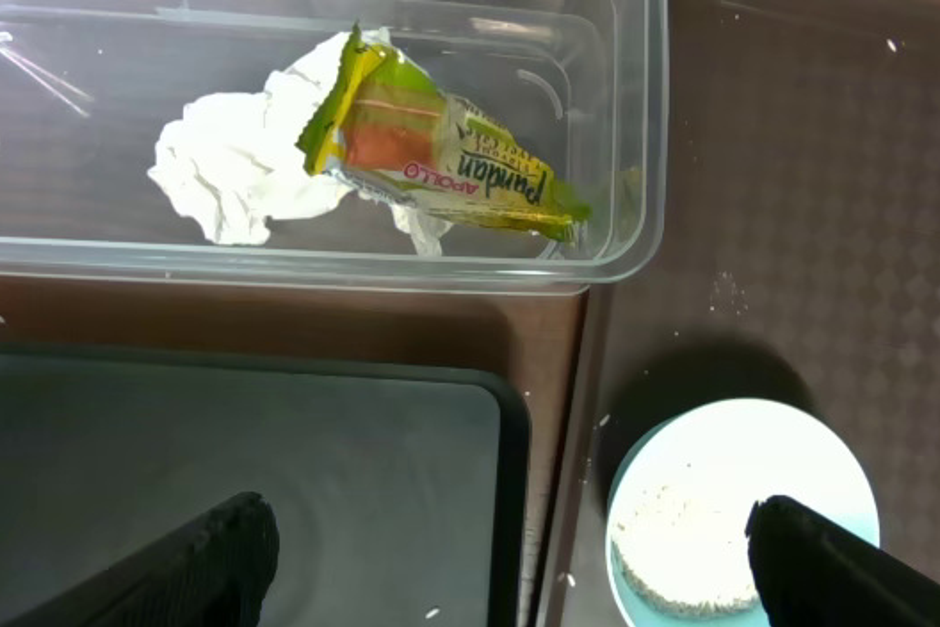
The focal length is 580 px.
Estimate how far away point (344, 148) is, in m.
0.209
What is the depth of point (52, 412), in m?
0.265
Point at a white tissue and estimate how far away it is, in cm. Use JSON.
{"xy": [232, 179], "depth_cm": 24.4}
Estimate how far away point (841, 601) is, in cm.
7.2
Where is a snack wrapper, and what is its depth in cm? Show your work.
Pixel: (397, 136)
Edges: (328, 98), (577, 222)
Span in the image = √((577 − 328)² + (222 − 98)²) = 278 px
Physical span ≈ 10.8 cm
Distance from the camera = focal length × physical span ÷ span in the image = 580 × 10.8 ÷ 278 = 22.5 cm
